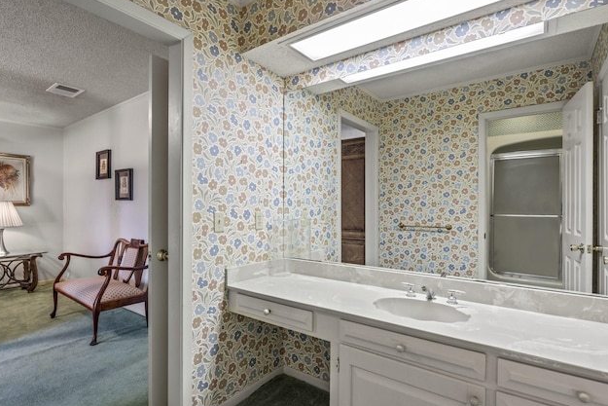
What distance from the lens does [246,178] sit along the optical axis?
191 centimetres

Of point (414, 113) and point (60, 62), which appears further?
point (60, 62)

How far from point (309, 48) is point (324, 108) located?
0.38 m

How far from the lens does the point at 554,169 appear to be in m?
1.30

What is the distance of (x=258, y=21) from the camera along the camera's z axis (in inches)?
71.0

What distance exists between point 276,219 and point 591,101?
5.54 feet

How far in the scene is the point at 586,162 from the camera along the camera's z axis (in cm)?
127

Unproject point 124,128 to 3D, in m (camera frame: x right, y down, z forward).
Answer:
(-2.17, -0.90, 3.74)

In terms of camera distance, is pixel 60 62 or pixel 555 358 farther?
pixel 60 62

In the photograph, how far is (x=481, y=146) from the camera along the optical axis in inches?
59.3

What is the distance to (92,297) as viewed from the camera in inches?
112

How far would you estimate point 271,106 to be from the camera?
2075 millimetres

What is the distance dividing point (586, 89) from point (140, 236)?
3.80 metres

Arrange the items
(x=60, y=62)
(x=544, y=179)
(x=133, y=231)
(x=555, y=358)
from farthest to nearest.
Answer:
(x=133, y=231) → (x=60, y=62) → (x=544, y=179) → (x=555, y=358)

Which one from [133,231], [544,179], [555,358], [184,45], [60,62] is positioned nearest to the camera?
[555,358]

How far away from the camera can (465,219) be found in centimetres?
155

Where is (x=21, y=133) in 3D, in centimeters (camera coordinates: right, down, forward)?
(-421, -103, 462)

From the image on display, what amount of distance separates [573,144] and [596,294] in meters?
0.62

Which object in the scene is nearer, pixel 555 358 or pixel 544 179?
pixel 555 358

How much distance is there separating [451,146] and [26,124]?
5869 millimetres

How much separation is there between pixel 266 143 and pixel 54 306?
309cm

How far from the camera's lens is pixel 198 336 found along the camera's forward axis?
1673 millimetres

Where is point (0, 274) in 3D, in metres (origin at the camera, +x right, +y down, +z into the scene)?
(-4.37, 1.02, 4.44)
